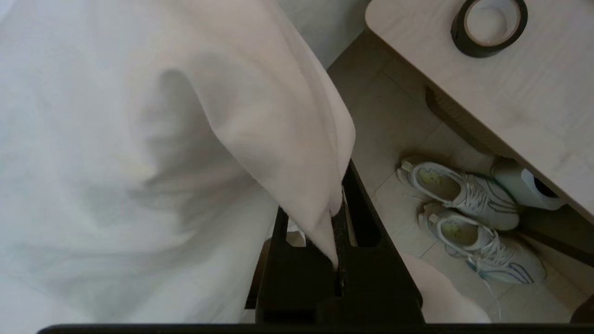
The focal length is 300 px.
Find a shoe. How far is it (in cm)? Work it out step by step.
Location: (467, 193)
Edge pixels: (401, 161), (518, 217)
Size in the image = √((518 − 401)² + (217 − 161)²) = 130 px
Actual size ≈ 35.0 cm
Depth = focal length × actual size ÷ size in the image = 300 × 35.0 ÷ 130 = 80.8 cm
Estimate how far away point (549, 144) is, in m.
0.302
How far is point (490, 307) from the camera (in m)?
0.875
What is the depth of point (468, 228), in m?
0.786
